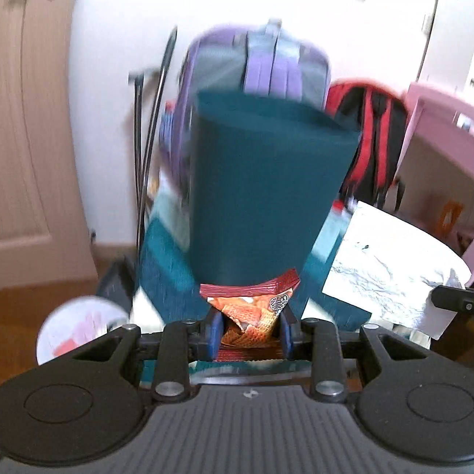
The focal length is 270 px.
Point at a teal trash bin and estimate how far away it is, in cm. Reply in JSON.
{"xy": [272, 162], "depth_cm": 30.1}
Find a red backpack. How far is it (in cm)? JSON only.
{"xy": [375, 109], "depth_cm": 63.3}
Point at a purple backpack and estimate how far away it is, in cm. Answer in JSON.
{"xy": [264, 61], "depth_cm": 44.4}
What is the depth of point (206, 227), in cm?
37.3
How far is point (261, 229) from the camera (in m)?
0.37
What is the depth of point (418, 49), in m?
0.56
